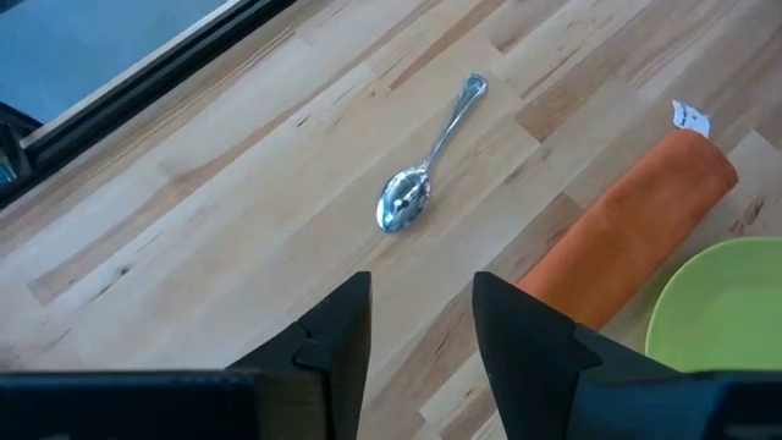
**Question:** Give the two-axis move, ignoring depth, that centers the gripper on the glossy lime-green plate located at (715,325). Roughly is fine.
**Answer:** Translate 11 in to the right and 6 in down.

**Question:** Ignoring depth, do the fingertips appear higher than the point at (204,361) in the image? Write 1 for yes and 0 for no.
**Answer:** 1.

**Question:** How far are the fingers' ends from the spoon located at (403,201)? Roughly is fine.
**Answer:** Approximately 10 in.

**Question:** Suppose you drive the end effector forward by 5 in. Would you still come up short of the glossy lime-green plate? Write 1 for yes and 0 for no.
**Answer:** 1

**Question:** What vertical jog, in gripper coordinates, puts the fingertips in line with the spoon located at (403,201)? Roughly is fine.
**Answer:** The up/down move of the end effector in its own frame that lines it up with the spoon located at (403,201) is 2 in down.

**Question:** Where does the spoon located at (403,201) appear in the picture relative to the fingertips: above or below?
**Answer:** In the picture, the spoon located at (403,201) is above the fingertips.

